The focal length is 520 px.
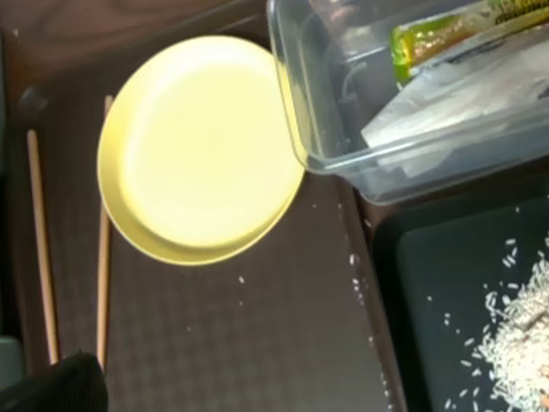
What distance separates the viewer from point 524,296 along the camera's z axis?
33.0cm

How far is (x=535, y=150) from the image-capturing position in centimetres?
32.1

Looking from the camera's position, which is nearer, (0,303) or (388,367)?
(388,367)

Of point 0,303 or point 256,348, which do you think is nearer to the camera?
point 256,348

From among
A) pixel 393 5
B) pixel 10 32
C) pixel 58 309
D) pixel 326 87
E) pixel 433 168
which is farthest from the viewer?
pixel 10 32

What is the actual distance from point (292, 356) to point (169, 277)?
0.121 metres

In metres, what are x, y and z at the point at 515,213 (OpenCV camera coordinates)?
(0.167, 0.005, 0.342)

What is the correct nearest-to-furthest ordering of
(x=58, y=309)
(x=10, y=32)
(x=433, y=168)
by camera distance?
(x=433, y=168) → (x=58, y=309) → (x=10, y=32)

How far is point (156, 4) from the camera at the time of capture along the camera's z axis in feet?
1.618

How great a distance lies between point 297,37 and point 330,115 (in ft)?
0.173

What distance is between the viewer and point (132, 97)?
1.564 feet

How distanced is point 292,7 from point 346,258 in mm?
177

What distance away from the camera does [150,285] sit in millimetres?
445

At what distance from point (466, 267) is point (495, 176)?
6.7 cm

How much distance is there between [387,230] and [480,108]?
0.107 meters

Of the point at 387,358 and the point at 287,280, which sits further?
the point at 287,280

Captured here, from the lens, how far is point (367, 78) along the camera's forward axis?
1.304 ft

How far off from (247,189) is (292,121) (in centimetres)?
14.3

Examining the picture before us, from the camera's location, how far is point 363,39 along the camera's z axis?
398 mm

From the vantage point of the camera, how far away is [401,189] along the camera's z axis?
0.363m

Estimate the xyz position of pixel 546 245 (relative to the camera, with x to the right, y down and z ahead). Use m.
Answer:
(0.184, 0.027, 0.330)

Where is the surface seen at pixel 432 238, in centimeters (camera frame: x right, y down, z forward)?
(11.3, 2.4, 36.2)

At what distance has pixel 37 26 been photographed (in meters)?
0.544
